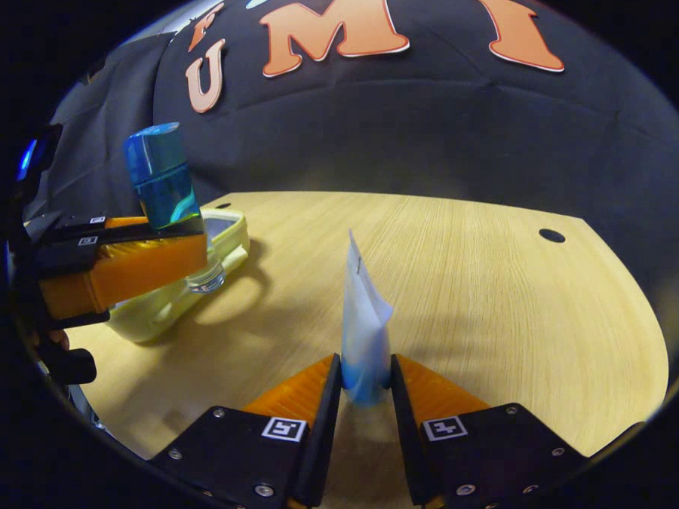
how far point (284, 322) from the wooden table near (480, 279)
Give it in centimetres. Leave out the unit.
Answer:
23.6
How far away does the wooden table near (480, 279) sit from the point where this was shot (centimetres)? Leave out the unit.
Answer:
25.7
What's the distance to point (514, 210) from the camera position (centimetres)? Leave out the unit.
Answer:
40.1
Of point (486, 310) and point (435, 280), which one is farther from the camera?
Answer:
point (435, 280)
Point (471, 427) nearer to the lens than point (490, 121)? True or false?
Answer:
true
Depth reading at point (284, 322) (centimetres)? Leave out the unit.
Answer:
24.8
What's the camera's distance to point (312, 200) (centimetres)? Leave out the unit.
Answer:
56.0
